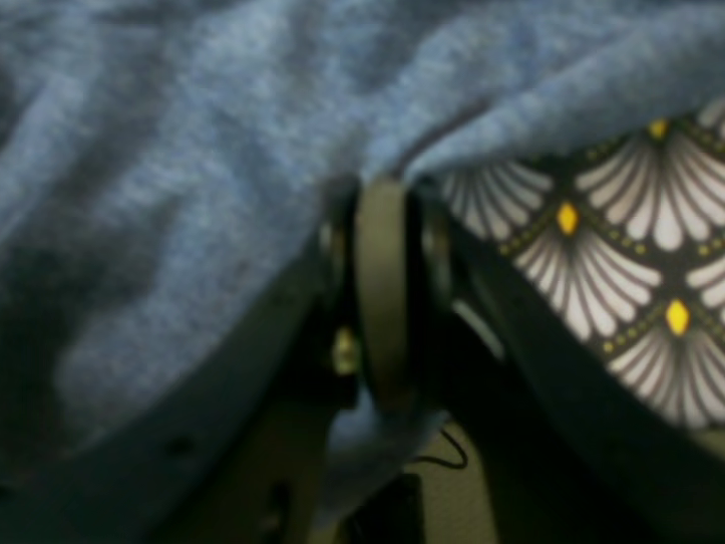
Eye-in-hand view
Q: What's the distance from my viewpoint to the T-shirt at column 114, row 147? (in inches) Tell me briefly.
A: Maybe 4.7 inches.
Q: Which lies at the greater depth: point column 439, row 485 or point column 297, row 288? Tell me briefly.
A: Point column 439, row 485, it's more distant.
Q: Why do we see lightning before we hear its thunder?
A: Light travels much faster than sound, so the flash reaches us first.
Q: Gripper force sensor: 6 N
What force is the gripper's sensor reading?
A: The gripper's force sensor reads 6 N.
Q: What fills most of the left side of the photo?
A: Crumpled blue cloth
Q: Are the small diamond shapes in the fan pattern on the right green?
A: No, they're yellow.
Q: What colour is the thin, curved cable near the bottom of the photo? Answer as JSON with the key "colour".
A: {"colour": "black"}
